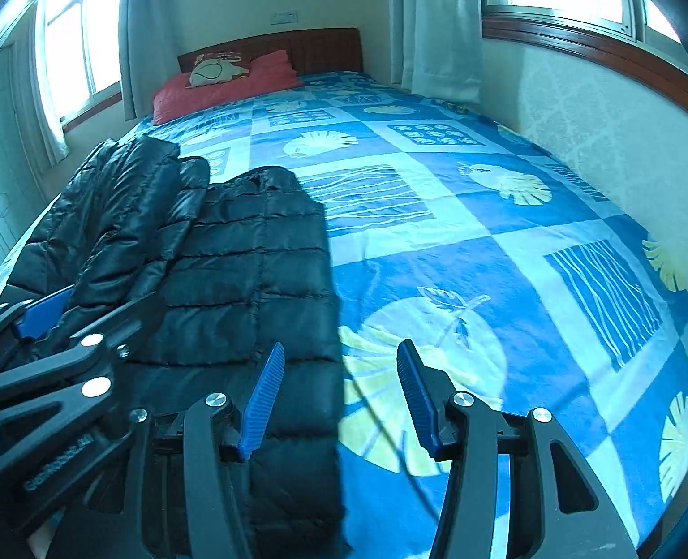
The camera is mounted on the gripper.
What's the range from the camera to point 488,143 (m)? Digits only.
0.446

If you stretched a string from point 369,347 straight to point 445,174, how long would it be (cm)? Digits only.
27.9

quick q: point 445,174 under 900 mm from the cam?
yes

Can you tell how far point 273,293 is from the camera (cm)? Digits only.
19.5

